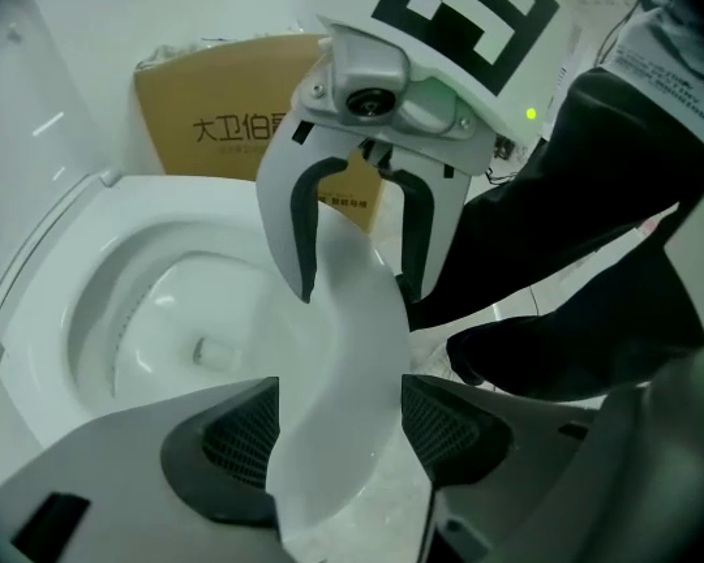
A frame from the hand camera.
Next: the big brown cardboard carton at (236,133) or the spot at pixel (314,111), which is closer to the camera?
Of the spot at pixel (314,111) and the big brown cardboard carton at (236,133), the one nearer the lens is the spot at pixel (314,111).

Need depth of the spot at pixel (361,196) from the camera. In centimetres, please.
The spot at pixel (361,196) sits 61.4 centimetres from the camera.

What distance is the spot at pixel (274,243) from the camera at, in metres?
The spot at pixel (274,243) has a depth from the camera of 0.122 metres.

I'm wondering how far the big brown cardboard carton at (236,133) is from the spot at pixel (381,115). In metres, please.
Measured in 3D, the distance from the spot at pixel (381,115) to the big brown cardboard carton at (236,133) is 0.582 metres.

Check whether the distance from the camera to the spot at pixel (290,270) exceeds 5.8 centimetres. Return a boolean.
True

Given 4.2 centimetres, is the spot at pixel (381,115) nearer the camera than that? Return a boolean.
False

